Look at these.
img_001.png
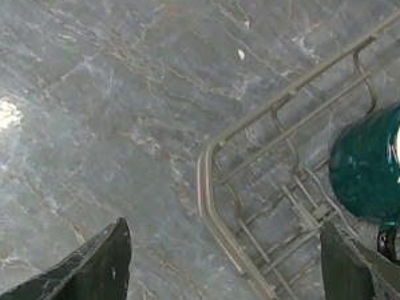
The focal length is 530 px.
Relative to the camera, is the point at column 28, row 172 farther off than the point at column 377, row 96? no
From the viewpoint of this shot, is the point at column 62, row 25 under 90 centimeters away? yes
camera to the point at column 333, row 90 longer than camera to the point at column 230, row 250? yes
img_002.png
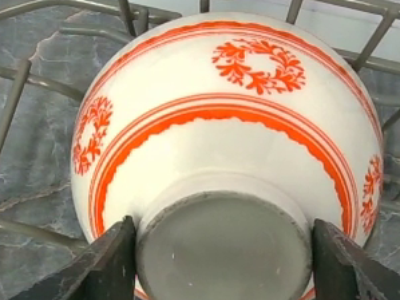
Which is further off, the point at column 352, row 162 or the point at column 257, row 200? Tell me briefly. The point at column 352, row 162 is further away.
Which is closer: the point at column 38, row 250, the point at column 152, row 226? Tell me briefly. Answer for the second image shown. That would be the point at column 152, row 226.
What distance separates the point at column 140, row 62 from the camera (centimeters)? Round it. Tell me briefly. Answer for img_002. Roughly 15 centimeters from the viewpoint.
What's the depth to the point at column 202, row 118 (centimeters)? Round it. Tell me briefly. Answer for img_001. 41 centimeters.
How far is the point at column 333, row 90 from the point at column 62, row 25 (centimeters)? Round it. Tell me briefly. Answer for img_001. It's about 22 centimeters.
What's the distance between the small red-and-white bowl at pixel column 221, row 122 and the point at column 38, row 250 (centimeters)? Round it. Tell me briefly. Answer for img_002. Around 13 centimeters, point to point.
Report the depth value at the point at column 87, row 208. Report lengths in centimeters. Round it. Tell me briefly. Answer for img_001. Somewhere near 38 centimeters.
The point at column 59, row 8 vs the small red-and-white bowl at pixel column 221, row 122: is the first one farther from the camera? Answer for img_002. yes
